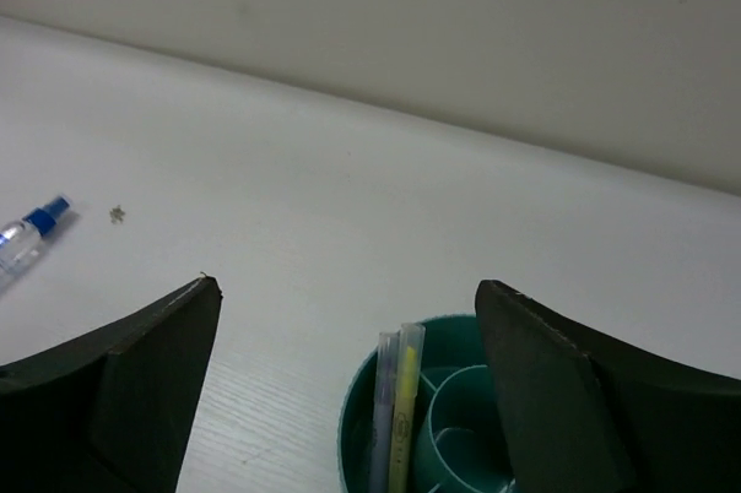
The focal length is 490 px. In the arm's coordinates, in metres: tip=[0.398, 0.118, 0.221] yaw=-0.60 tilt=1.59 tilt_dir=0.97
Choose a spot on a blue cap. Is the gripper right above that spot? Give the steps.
Blue cap: at (44, 217)
Going straight down, the gripper lands at: (346, 433)
Error right in the picture ≈ -0.276 m
Error up in the picture ≈ 0.209 m
Picture right, in the arm's axes = (cos(yaw), sin(yaw)) = (cos(-0.60), sin(-0.60)) = (0.825, -0.565)
Picture up, in the arm's axes = (-sin(yaw), cos(yaw)) = (0.565, 0.825)
Move = error right · picture right + error up · picture up = -0.276 · (0.825, -0.565) + 0.209 · (0.565, 0.825) = (-0.110, 0.328) m
New position = tip + move = (0.398, 0.118) + (-0.110, 0.328) = (0.288, 0.446) m
Distance to move = √((-0.110)² + 0.328²) = 0.346 m
Lined up (within 0.02 m)? 0.346 ≥ 0.02, so no
